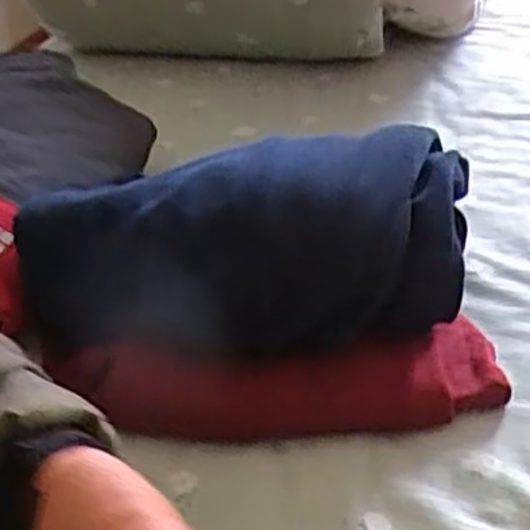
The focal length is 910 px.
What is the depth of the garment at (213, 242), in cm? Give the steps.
Endpoints: (20, 277), (466, 225)
Actual span ≈ 28.3 cm
Span in pixels = √((466 − 20)² + (277 − 225)²) = 449 px
Depth = focal length × actual span ÷ span in pixels = 910 × 28.3 ÷ 449 = 57.4 cm
